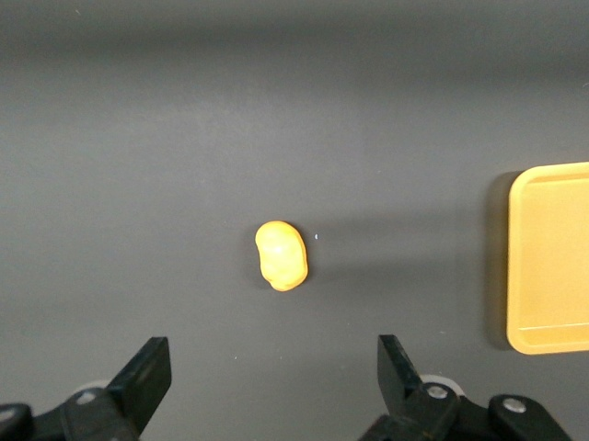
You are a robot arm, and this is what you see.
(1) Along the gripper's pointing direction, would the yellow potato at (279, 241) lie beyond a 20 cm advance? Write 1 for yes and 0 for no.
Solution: 1
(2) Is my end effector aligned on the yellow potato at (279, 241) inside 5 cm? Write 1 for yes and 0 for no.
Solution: 1
